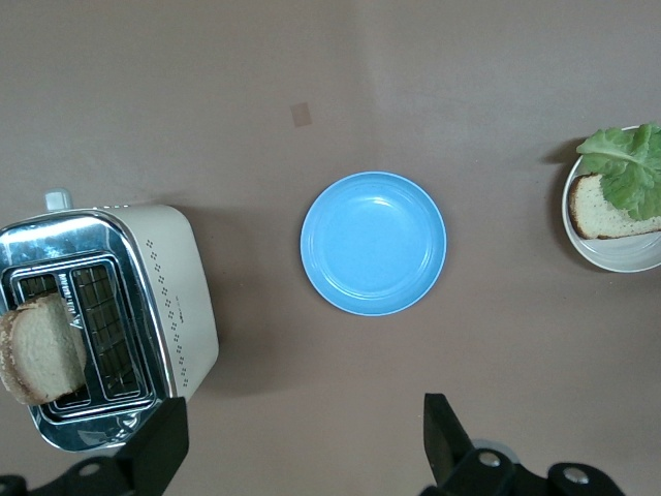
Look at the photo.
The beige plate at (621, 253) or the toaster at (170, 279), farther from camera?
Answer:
The beige plate.
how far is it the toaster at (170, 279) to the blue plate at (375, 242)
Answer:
26.9cm.
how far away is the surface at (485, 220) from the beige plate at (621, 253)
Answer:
19.7cm.
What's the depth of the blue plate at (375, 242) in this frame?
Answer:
55.9cm.
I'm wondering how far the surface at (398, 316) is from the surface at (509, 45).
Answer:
39.9cm.
